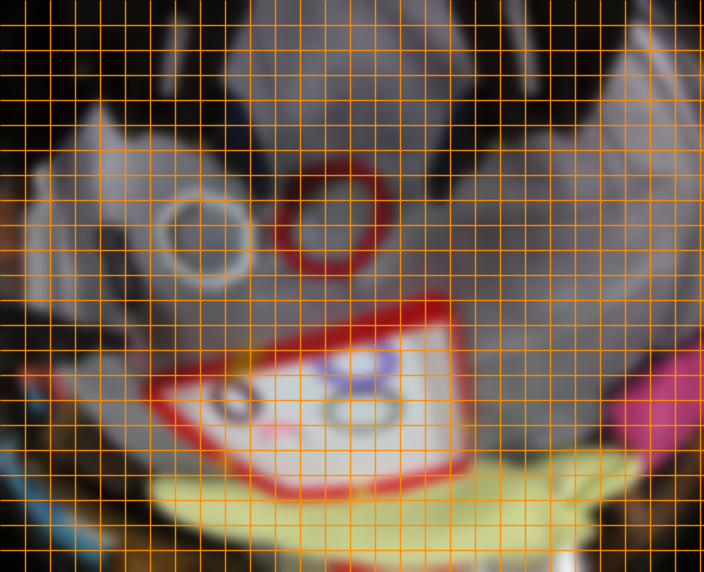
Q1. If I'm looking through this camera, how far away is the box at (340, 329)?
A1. It's 163 mm away.

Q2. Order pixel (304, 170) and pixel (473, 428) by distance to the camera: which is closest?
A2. Pixel (304, 170), by the look of it.

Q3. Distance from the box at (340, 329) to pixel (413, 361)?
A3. Estimated: 63 mm.

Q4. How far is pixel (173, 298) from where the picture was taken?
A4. 159 mm from the camera.

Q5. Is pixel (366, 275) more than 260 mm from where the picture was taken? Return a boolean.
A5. False

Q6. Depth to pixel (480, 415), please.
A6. 229 mm.

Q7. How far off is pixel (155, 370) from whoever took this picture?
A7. 191 mm from the camera.

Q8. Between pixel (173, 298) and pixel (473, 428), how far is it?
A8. Roughly 316 mm.

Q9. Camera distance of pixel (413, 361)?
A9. 184 mm or so.

